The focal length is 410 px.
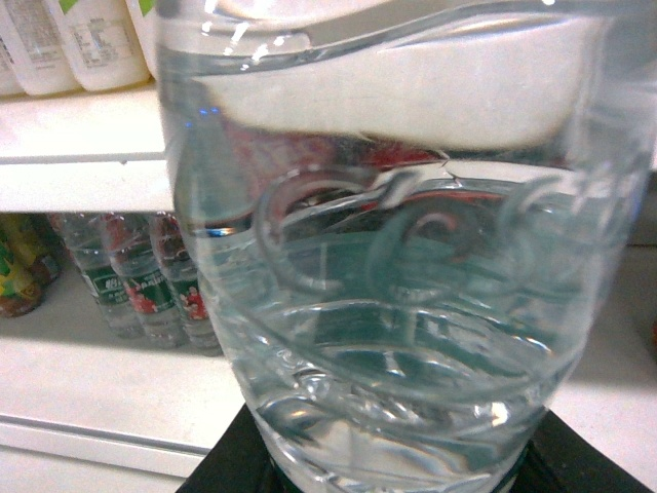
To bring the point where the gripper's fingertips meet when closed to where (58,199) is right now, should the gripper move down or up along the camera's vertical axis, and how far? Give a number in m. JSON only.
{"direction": "up", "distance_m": 0.058}

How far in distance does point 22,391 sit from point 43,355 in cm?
5.6

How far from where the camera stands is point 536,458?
65mm

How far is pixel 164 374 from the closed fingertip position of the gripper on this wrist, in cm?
44.3

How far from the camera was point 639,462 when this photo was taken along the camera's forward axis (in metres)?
0.337

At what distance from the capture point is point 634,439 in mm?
354

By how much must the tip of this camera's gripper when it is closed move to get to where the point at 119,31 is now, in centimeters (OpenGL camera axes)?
(-19.6, 21.7, -24.8)

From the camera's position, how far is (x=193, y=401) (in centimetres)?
44.0

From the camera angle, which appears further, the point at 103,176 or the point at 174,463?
the point at 174,463

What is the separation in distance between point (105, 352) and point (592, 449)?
567 mm

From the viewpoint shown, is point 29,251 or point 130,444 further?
point 29,251

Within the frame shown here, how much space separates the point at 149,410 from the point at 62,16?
14.95 inches

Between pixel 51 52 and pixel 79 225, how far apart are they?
0.560 feet

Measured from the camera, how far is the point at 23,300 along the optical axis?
0.589 meters

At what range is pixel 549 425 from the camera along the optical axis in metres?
0.071

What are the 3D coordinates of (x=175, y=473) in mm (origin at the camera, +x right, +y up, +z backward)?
(-161, -216, -406)

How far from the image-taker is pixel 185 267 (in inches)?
16.44

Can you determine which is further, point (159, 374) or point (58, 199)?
point (159, 374)

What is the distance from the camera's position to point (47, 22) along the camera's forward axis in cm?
35.8

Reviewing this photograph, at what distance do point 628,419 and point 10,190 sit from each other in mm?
515

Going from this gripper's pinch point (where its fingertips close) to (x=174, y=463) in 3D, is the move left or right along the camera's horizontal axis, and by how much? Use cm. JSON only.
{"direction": "left", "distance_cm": 17.0}

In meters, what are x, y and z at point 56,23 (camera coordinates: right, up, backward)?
(-0.243, 0.203, -0.354)

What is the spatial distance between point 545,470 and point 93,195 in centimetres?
25.8

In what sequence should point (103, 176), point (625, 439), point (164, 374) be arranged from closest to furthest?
point (103, 176) < point (625, 439) < point (164, 374)

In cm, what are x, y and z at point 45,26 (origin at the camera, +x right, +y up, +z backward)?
(-25.6, 20.3, -35.8)

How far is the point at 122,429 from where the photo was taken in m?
0.422

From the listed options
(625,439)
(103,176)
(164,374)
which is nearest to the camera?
(103,176)
